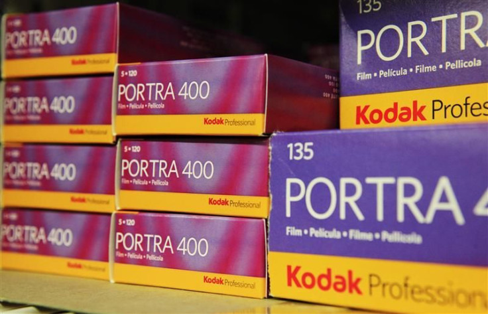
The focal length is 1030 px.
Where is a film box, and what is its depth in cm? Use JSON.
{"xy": [225, 96], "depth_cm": 41.8}
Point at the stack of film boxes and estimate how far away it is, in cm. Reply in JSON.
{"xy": [206, 168], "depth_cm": 42.4}
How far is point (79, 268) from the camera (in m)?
0.458
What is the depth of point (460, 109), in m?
0.401
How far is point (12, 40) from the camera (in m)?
0.492
